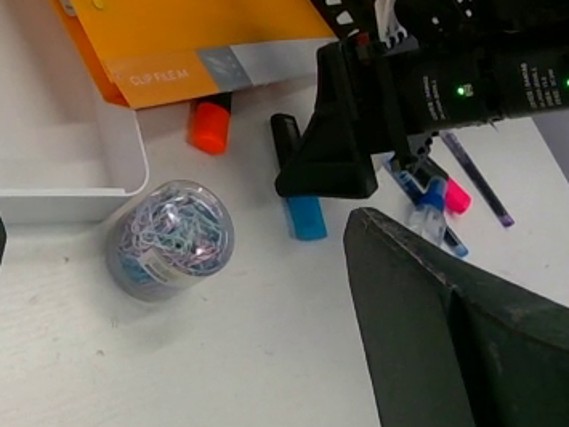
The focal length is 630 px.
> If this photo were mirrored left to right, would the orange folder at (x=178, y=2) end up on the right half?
Yes
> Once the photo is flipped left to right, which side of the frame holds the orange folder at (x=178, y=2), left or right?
Right
